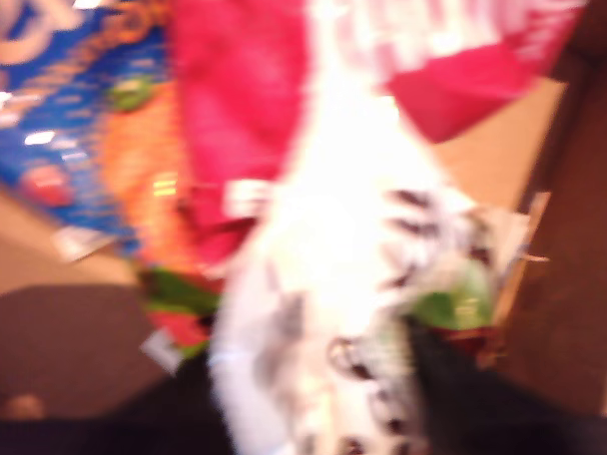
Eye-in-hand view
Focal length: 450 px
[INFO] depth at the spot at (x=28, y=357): 15.4 cm
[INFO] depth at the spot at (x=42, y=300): 15.4 cm
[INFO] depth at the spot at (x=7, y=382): 15.3 cm
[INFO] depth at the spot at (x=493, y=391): 8.6 cm
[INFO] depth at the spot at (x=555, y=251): 15.1 cm
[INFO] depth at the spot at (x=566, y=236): 14.9 cm
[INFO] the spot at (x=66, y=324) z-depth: 15.4 cm
